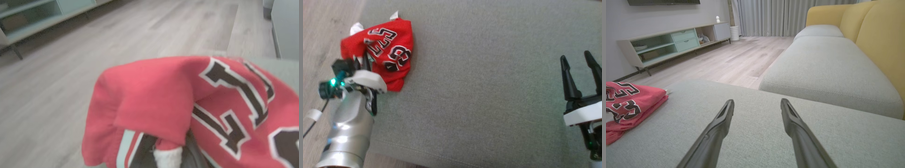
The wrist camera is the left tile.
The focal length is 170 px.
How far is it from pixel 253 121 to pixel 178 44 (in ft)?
4.001

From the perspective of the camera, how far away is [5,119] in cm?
87.6

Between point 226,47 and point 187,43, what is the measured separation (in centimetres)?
27.6

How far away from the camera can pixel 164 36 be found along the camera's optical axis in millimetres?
1425

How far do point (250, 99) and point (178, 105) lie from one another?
0.150 feet

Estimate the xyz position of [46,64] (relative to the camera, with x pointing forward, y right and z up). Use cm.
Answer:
(132.4, -74.7, 13.9)

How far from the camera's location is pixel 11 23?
1.516 m

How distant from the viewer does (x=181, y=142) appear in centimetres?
6.5

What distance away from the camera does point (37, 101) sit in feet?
3.148

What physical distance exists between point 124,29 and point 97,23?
450mm

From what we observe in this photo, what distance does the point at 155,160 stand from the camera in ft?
0.218

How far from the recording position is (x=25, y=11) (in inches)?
65.03

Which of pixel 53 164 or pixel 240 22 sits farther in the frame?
pixel 240 22

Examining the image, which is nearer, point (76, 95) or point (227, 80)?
point (227, 80)

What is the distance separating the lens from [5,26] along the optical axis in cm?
147.8

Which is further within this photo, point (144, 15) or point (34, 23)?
point (144, 15)

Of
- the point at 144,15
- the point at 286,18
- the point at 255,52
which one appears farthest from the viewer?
the point at 144,15

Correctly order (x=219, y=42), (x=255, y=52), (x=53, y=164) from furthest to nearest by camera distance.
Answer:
(x=219, y=42)
(x=255, y=52)
(x=53, y=164)

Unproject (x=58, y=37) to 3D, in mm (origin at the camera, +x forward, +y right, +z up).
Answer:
(1768, -873, 442)

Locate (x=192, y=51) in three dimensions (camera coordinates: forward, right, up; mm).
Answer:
(1145, 293, 217)

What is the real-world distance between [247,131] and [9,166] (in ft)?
2.806

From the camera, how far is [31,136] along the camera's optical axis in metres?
0.753
